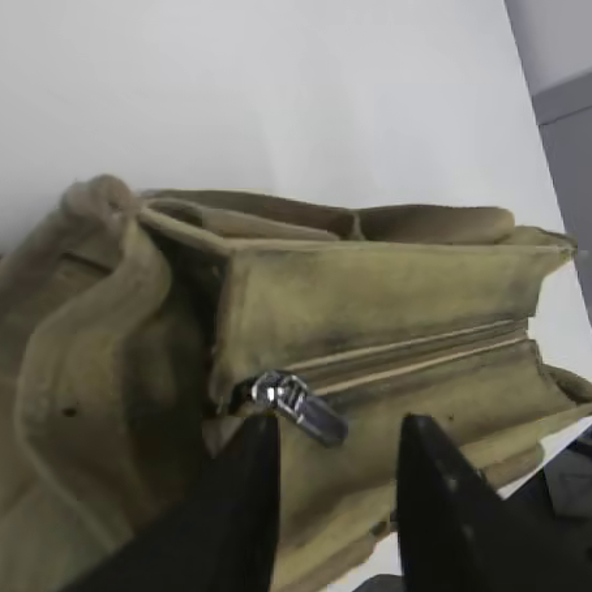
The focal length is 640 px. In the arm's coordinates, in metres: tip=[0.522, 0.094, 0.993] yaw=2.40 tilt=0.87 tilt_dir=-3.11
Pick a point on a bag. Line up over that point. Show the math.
Bag: pixel (85, 364)
Where the gripper would land: (201, 465)
Offset right in the image ≈ -0.029 m
Offset up in the image ≈ 0.024 m
Image right, in the arm's axes = (cos(yaw), sin(yaw)) = (cos(2.40), sin(2.40)) = (-0.737, 0.675)
Image up, in the arm's axes = (-sin(yaw), cos(yaw)) = (-0.675, -0.737)
Move = offset right × image right + offset up × image up = -0.029 × (-0.737, 0.675) + 0.024 × (-0.675, -0.737) = (0.005, -0.037) m
Target = tip + move = (0.522, 0.094) + (0.005, -0.037) = (0.527, 0.057) m
Distance to move = √(0.005² + (-0.037)²) = 0.037 m
Lined up to begin with (within 0.02 m)? 0.037 ≥ 0.02, so no
